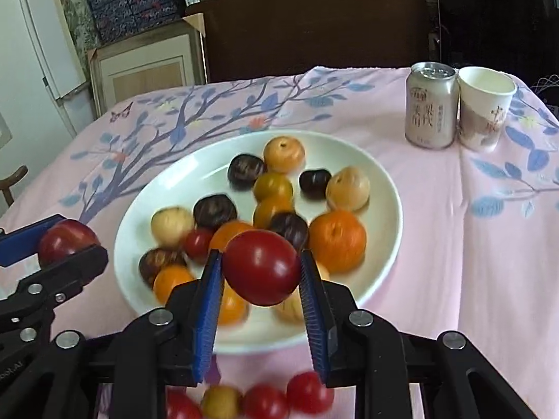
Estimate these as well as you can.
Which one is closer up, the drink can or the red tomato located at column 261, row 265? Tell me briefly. The red tomato is closer to the camera.
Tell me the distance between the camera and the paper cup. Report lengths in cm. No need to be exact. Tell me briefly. 26 cm or so.
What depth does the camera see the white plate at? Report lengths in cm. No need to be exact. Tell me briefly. I'd say 36 cm.
